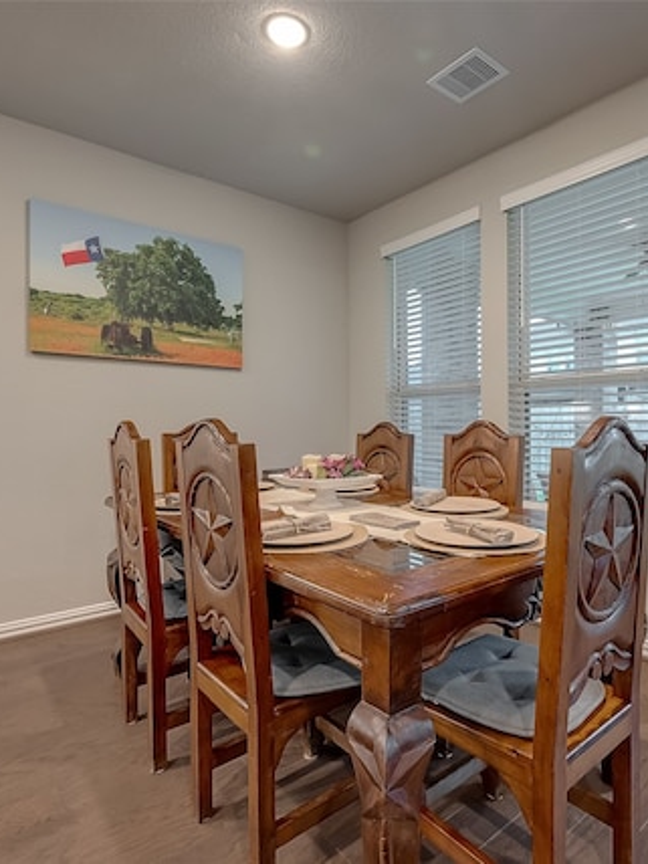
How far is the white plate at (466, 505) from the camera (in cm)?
182.7
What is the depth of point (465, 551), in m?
1.282
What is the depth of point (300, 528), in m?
1.433
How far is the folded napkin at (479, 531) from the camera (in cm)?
137.5
